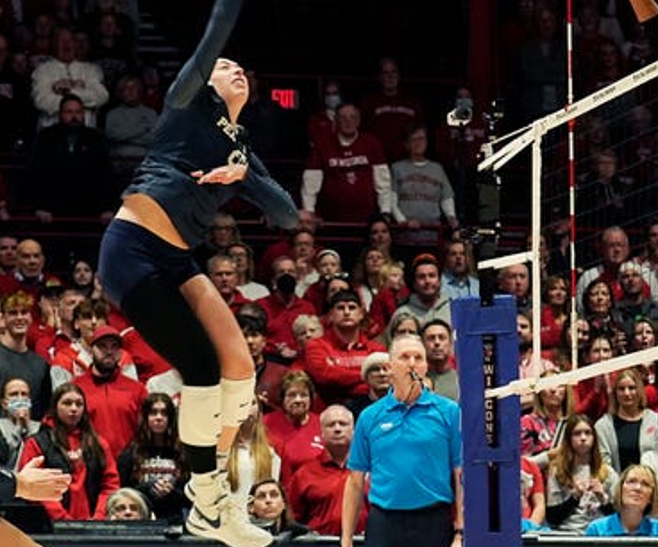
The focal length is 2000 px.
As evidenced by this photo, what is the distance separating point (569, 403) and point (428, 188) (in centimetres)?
465

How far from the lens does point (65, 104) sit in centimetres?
1646

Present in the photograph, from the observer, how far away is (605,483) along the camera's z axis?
12.4 metres

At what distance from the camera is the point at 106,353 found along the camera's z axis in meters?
12.9

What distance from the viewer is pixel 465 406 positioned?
10177 mm

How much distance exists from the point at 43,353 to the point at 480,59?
273 inches

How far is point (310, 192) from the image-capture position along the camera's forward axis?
1683 centimetres

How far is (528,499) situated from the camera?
483 inches

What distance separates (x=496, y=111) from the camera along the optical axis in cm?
1031

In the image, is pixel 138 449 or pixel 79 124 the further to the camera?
pixel 79 124

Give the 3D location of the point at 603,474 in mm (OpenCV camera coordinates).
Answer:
(1699, 1245, 12398)

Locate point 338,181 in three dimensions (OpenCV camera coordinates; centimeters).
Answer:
(8, -78, 1706)

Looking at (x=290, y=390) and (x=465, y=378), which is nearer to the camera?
(x=465, y=378)

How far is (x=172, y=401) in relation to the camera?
12.4m

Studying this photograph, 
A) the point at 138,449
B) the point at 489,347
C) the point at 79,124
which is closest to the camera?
the point at 489,347

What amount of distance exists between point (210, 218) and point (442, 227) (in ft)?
27.9

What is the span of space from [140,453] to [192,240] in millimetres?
3905

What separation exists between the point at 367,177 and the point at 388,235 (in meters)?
1.29

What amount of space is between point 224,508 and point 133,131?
8.45m

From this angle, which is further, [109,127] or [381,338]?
[109,127]

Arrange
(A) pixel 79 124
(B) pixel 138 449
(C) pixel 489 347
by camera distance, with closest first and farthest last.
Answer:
(C) pixel 489 347, (B) pixel 138 449, (A) pixel 79 124

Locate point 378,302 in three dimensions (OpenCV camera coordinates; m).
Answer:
(0.37, 0.22, 15.06)

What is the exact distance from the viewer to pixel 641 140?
19.2 m
